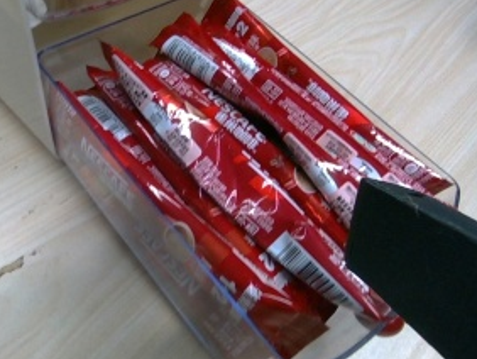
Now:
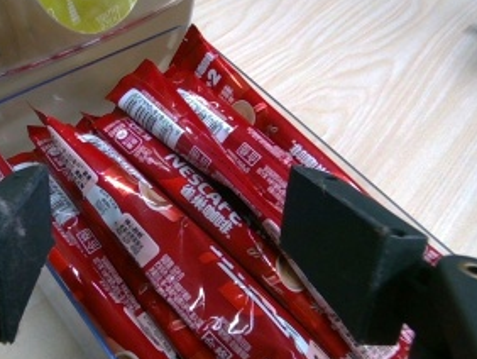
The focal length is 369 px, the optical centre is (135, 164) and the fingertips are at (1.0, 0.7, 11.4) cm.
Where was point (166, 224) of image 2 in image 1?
[206, 133]
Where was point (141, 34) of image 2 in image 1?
out of view
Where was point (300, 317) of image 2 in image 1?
[312, 212]
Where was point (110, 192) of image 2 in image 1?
[163, 106]
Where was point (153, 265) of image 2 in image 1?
[196, 164]
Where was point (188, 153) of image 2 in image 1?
[222, 85]
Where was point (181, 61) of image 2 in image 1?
[213, 17]
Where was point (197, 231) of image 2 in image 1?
[231, 139]
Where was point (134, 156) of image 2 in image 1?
[176, 90]
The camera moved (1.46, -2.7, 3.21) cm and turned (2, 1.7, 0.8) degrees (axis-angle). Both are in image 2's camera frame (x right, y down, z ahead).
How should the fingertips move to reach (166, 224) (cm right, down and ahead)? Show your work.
Match in image 1: (206, 133)
Lens distortion: small
Corrected for the turn = (206, 133) rotated by (-2, -1.7, -0.8) degrees = (194, 145)
Parallax in y = 145 - 224 = -79 px
Pixels from centre = 145 - 164 = -19 px
Depth = (focal length · move down - pixels from centre · move ahead) / parallax = (369 · (-2.7) - (-19) · 3.21) / (-79) = (-996.3 - (-60.99)) / (-79) = -935.31 / (-79) = 11.8 cm
Right of the camera = (x - centre x) · depth / focal length = (166 - 135) · 11.8 / 369 = 1.0 cm
Down from the camera = (y - centre y) · depth / focal length = (224 - 164) · 11.8 / 369 = 1.9 cm
Offset = (right, down, depth) - fingertips = (1.0, 1.9, 11.8) - (1.0, 0.7, 11.4) = (0.0, 1.2, 0.4) cm
Is that point where the fingertips would close? maybe
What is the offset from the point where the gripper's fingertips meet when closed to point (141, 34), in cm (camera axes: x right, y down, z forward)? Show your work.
Match in image 1: out of view, so can't triangulate
Estimated depth ≈ 16.6 cm
Right of the camera = (x - centre x) · depth / focal length = (141 - 135) · 16.6 / 369 = 0.3 cm
Down from the camera = (y - centre y) · depth / focal length = (34 - 164) · 16.6 / 369 = -5.8 cm
Offset = (right, down, depth) - fingertips = (0.3, -5.8, 16.6) - (1.0, 0.7, 11.4) = (-0.7, -6.5, 5.2) cm
Is that point where the fingertips would close? no
